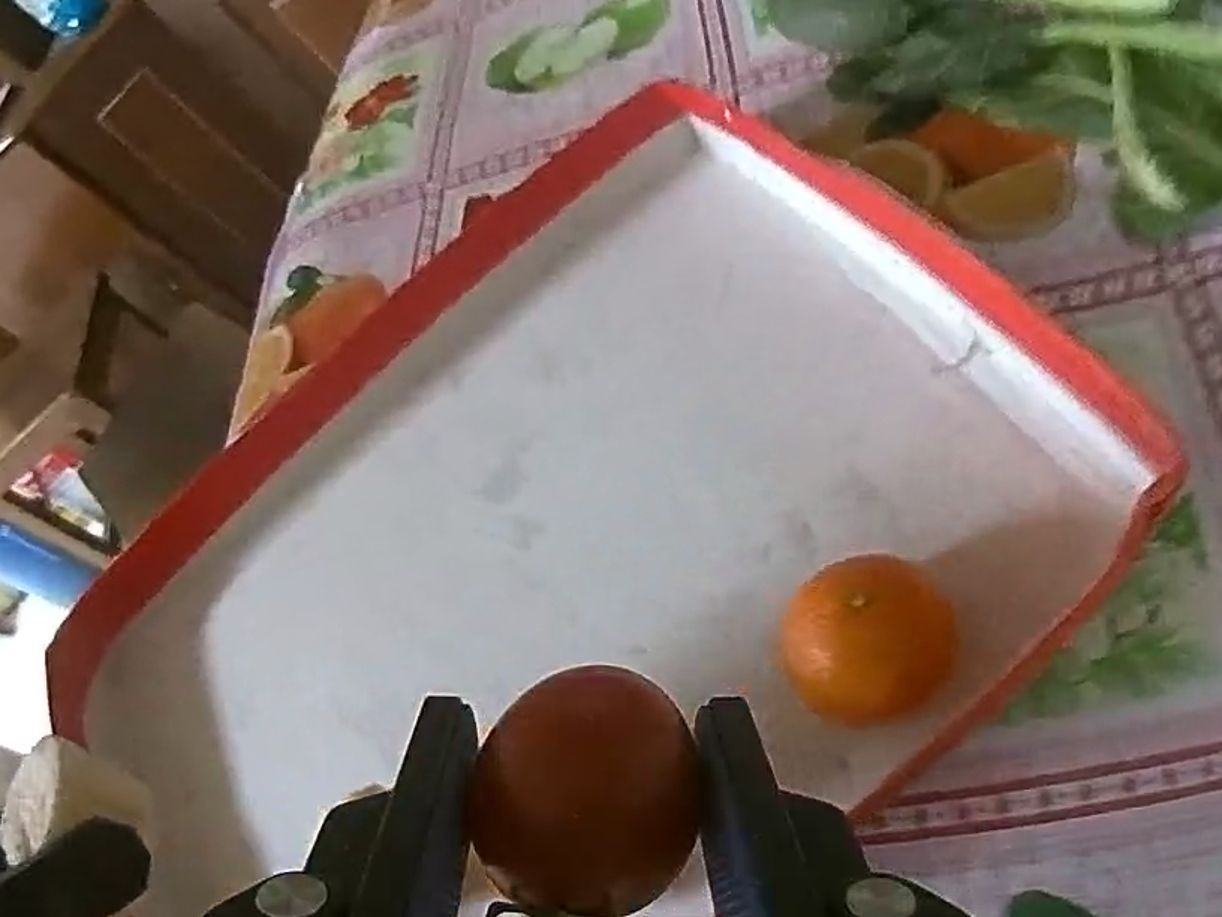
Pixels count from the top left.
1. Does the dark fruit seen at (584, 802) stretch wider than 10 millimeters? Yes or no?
yes
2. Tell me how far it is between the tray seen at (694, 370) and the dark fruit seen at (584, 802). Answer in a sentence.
That's roughly 165 millimeters.
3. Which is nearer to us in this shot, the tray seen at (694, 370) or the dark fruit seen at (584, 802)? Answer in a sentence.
Pretty sure it's the dark fruit.
